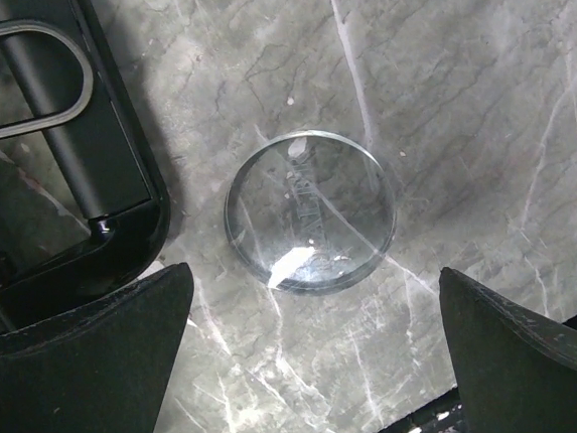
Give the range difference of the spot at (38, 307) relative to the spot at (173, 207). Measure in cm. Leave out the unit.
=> -3.0
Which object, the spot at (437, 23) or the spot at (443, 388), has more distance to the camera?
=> spot at (443, 388)
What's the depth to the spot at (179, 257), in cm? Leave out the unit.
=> 17.7
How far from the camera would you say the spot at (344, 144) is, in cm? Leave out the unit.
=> 15.6
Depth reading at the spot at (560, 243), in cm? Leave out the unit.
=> 16.5
